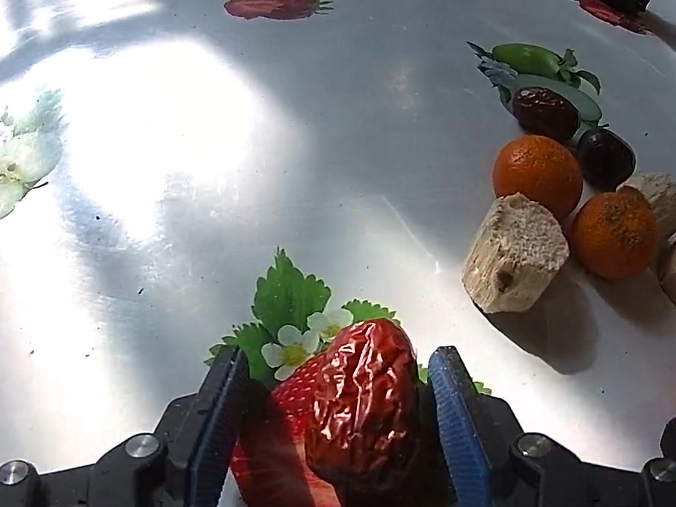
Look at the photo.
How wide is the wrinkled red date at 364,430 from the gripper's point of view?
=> 0.9 inches
